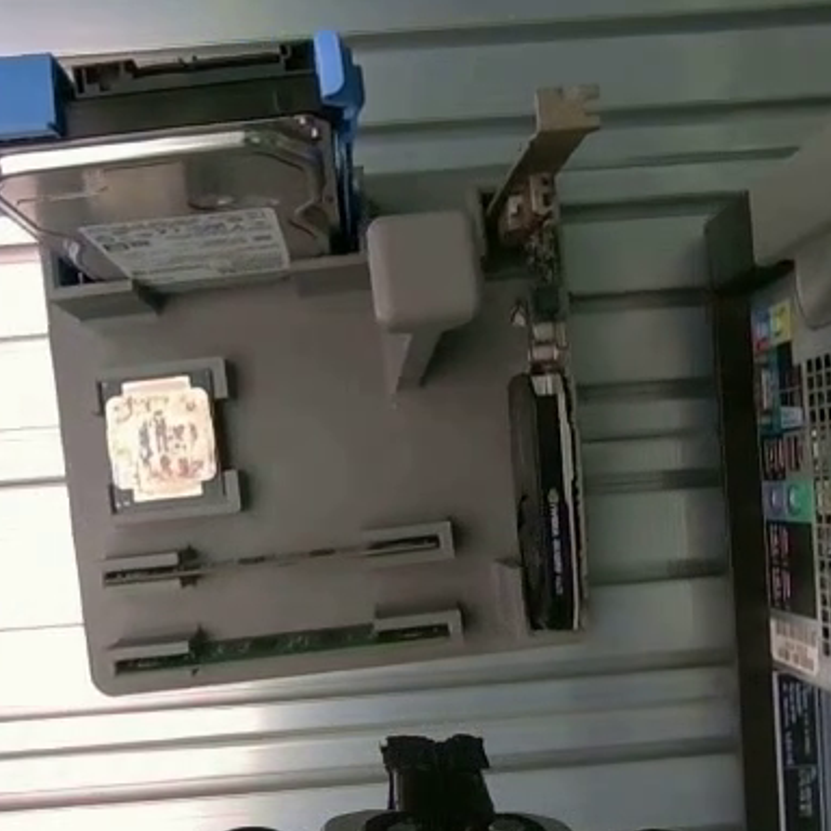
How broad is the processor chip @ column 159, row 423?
43 millimetres.

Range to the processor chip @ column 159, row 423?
350 millimetres.

